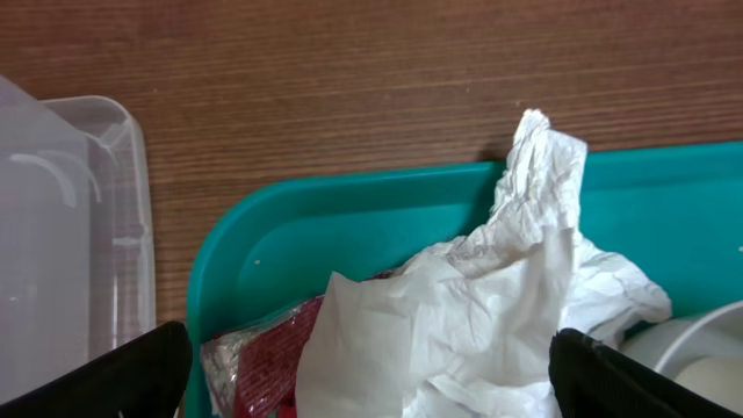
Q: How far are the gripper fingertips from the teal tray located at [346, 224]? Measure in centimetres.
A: about 8.9 centimetres
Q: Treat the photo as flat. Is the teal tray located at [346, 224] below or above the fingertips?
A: above
